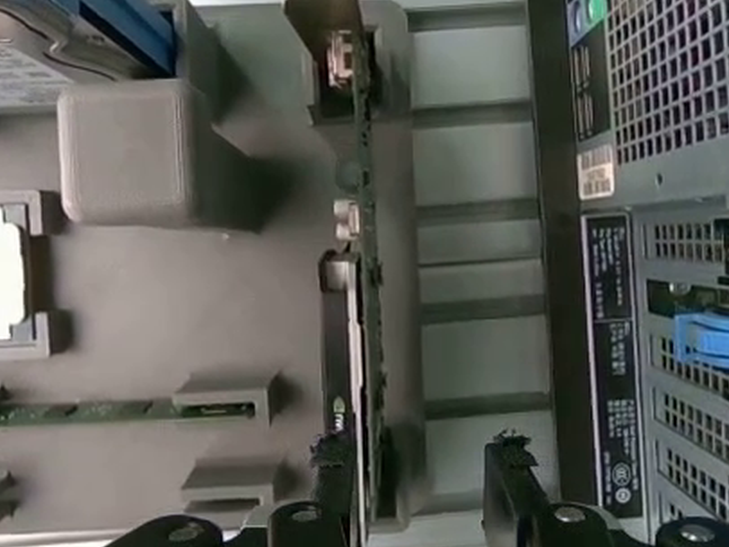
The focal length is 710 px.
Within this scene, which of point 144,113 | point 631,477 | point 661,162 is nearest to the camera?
point 144,113

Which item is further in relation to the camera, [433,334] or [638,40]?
[433,334]

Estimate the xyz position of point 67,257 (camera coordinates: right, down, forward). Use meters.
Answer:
(-0.119, -0.007, 0.285)

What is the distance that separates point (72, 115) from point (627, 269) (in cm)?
20.7

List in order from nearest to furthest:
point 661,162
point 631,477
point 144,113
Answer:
1. point 144,113
2. point 661,162
3. point 631,477

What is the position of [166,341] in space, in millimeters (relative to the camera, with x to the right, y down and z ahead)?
(-80, 27, 287)

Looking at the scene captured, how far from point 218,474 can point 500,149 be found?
0.560ft

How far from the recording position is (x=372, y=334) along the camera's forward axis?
8.86 inches

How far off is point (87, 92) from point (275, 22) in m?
0.152

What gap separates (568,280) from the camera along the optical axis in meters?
0.272

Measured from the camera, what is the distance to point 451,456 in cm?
29.3

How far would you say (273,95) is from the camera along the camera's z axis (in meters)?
0.282

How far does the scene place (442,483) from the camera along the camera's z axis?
294mm

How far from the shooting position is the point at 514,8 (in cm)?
28.3

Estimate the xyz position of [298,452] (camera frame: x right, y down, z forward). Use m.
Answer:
(-0.026, 0.072, 0.287)

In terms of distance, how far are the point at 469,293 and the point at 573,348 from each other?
4.7 cm

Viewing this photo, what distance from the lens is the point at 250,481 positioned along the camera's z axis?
0.268m

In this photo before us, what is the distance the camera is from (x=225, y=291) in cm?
28.6

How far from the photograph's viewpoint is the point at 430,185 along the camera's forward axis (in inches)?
11.36

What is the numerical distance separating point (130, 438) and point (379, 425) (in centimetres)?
11.3

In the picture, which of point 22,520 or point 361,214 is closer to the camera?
point 361,214

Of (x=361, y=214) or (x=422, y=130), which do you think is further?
(x=422, y=130)

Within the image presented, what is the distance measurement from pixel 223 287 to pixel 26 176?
91 mm
